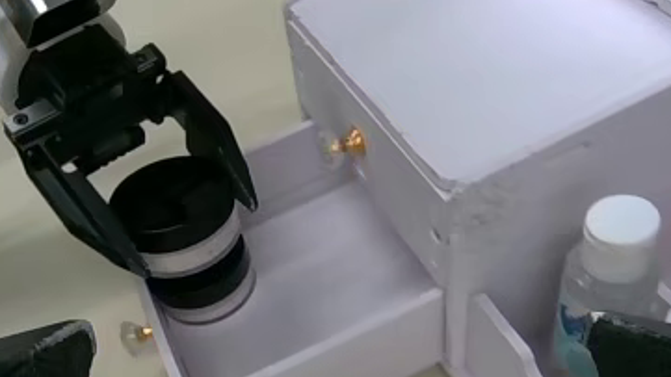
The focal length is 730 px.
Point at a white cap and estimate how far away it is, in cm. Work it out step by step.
Pixel: (619, 233)
Opposite edges: (614, 280), (625, 195)
Apparent size = √((625 − 614)² + (280 − 195)²) = 86 px
Physical size ≈ 2.8 cm
Distance = focal length × physical size / apparent size = 730 × 2.8 / 86 = 23.8 cm
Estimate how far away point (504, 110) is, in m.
0.274
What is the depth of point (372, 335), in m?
0.303
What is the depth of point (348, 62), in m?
0.314
